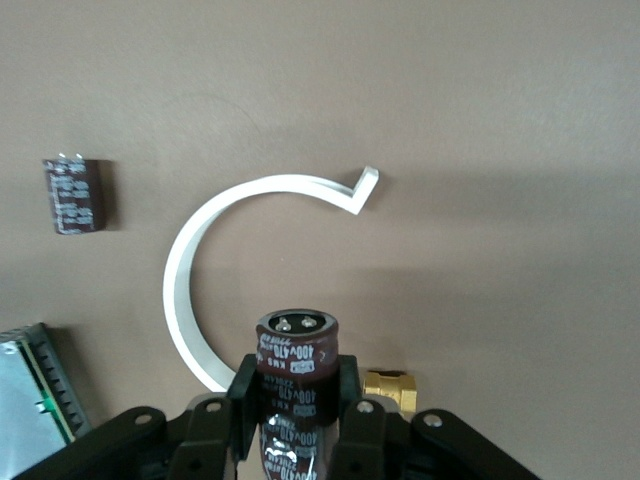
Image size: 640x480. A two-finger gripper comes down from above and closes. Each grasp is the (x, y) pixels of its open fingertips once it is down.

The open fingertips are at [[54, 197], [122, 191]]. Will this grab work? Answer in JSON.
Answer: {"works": true}

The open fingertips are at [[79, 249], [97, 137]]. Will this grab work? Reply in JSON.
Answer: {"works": true}

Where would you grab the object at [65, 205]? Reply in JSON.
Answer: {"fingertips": [[53, 148], [119, 239]]}

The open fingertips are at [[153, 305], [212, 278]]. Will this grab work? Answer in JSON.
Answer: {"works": true}

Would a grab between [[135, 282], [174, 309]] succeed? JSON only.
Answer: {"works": false, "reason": "finger_hits_object"}

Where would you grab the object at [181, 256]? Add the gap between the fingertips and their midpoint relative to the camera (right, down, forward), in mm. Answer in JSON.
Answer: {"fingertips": [[184, 205], [225, 235]], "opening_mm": 33, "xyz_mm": [-77, -16, 254]}

